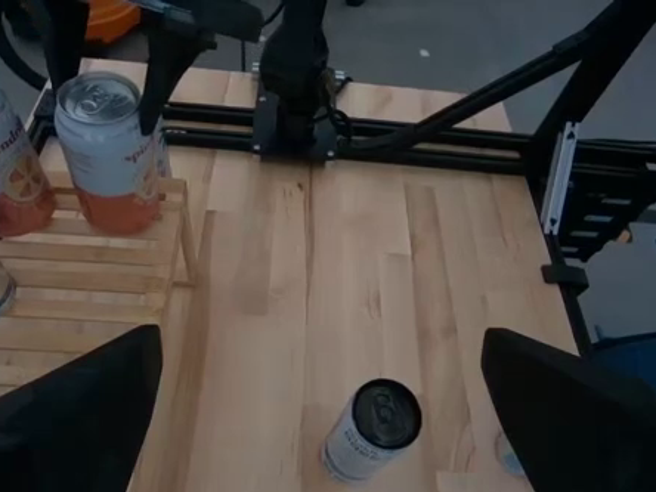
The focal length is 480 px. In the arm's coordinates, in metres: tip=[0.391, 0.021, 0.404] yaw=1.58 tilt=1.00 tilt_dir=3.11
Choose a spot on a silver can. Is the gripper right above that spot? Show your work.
Silver can: pixel (374, 433)
Going straight down, the gripper lands: below the picture
Gap right in the picture ≈ 0.067 m
Gap up in the picture ≈ 0.065 m
Picture right, in the arm's axes = (cos(yaw), sin(yaw)) = (cos(1.58), sin(1.58)) = (-0.009, 1.000)
Picture up, in the arm's axes = (-sin(yaw), cos(yaw)) = (-1.000, -0.009)
Move = gap right * picture right + gap up * picture up = 0.067 * (-0.009, 1.000) + 0.065 * (-1.000, -0.009) = (-0.066, 0.066) m
Target = tip + move = (0.391, 0.021) + (-0.066, 0.066) = (0.325, 0.087) m
Length of the move = sqrt((-0.066)^2 + 0.066^2) = 0.093 m
Lined up (within 0.02 m)? 0.093 >= 0.02, so no
